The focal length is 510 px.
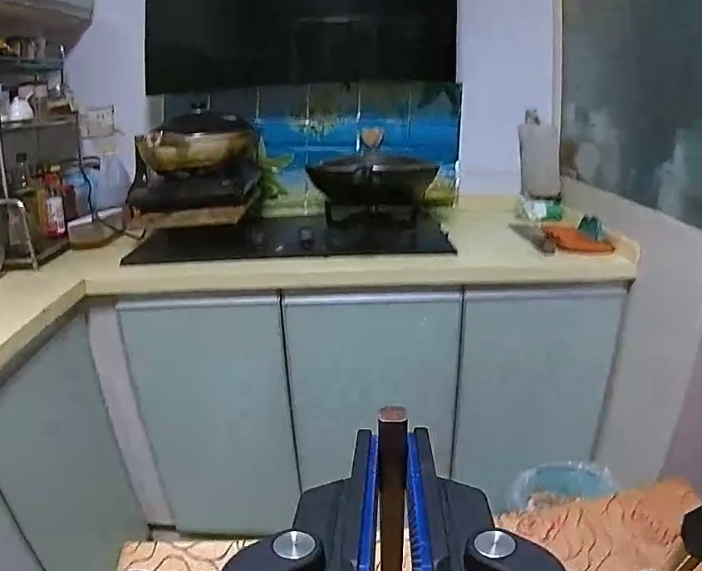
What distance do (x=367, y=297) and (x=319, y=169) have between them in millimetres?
322

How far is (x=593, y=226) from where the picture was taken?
3.533ft

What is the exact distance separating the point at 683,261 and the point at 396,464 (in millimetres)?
930

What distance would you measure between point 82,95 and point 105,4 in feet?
0.97

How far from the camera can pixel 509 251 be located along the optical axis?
1.08 meters

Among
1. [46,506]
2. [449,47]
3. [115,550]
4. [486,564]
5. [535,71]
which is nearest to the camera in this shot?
[486,564]

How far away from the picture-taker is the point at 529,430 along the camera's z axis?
3.695ft

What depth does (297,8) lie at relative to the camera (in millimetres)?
1205

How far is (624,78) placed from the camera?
99.7 cm

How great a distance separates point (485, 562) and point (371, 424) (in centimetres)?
107.4

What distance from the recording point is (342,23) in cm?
122.4

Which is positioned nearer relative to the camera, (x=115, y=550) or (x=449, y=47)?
(x=115, y=550)

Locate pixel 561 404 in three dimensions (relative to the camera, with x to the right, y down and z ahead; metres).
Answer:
(0.490, 0.274, 1.104)

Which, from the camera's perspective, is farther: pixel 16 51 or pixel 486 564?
pixel 16 51

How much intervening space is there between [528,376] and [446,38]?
2.925ft

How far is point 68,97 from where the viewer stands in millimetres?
1251

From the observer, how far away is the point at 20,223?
1041mm

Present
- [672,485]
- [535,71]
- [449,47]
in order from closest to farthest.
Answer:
[672,485]
[449,47]
[535,71]

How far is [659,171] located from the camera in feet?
2.93

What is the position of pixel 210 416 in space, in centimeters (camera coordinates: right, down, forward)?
(-32.1, 29.3, 110.6)

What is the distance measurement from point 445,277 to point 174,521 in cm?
95.3

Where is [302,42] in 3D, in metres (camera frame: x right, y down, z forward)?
(-0.133, -0.640, 1.242)

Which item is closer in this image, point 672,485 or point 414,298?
point 672,485
